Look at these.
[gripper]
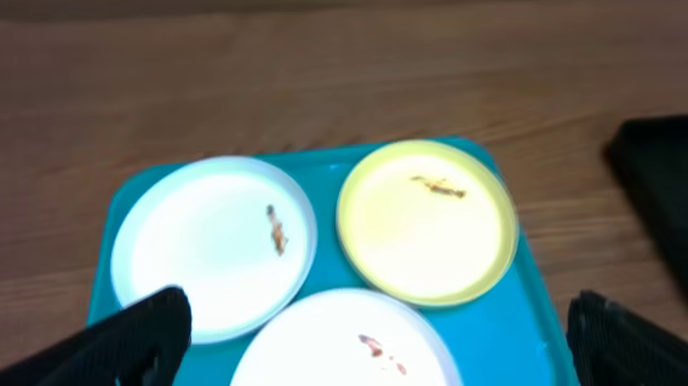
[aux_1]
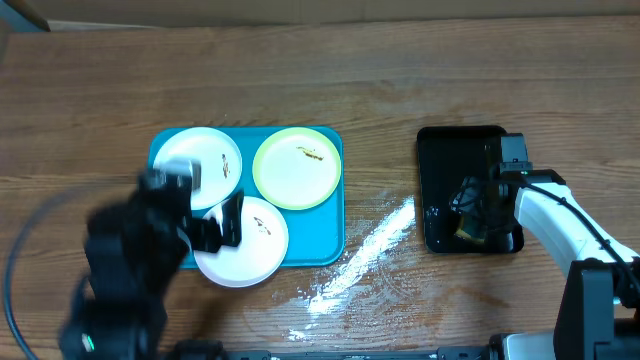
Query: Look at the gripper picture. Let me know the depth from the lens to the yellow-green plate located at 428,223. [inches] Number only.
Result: 16.8
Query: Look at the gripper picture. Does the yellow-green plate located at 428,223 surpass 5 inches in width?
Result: Yep
